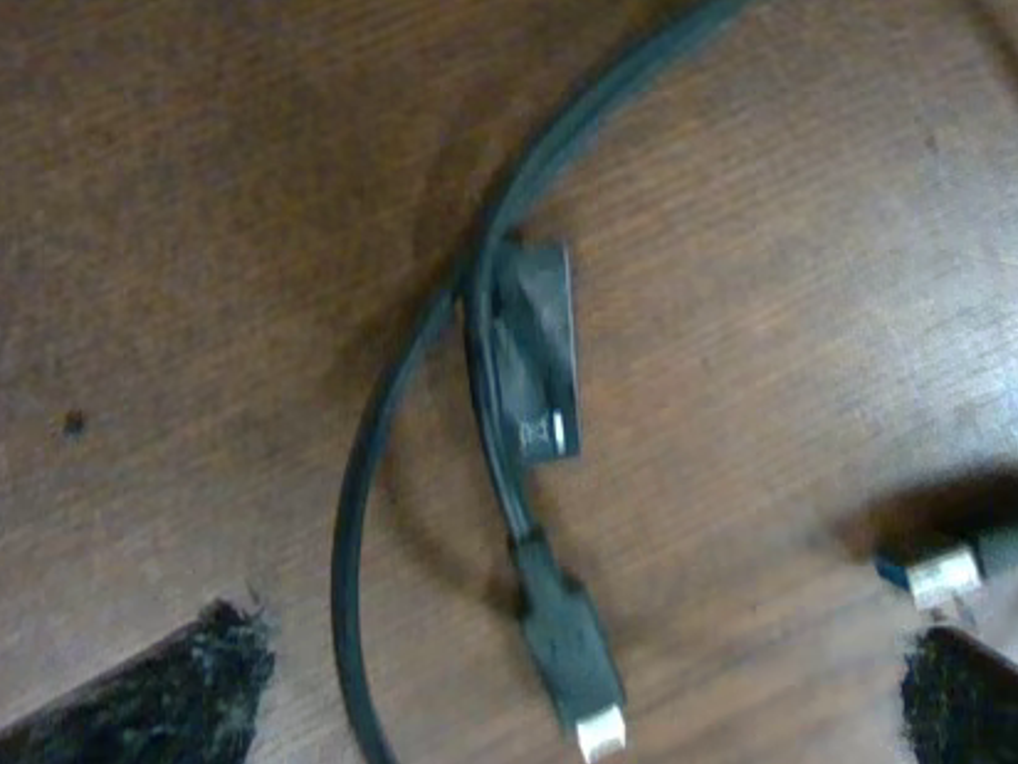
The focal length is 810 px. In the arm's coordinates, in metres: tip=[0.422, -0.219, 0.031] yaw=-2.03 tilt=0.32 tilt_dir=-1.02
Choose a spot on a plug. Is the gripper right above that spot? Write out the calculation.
Plug: pixel (562, 629)
Going straight down, the gripper lands at: (555, 547)
Error right in the image ≈ 0.001 m
Error up in the image ≈ -0.014 m
Image right, in the arm's axes = (cos(yaw), sin(yaw)) = (cos(-2.03), sin(-2.03)) = (-0.443, -0.896)
Image up, in the arm's axes = (-sin(yaw), cos(yaw)) = (0.896, -0.443)
Move = error right * image right + error up * image up = 0.001 * (-0.443, -0.896) + (-0.014) * (0.896, -0.443) = (-0.013, 0.005) m
New position = tip + move = (0.422, -0.219) + (-0.013, 0.005) = (0.409, -0.214) m
Distance to move = sqrt((-0.013)^2 + 0.005^2) = 0.014 m
Lined up (within 0.02 m)? 0.014 < 0.02, so yes
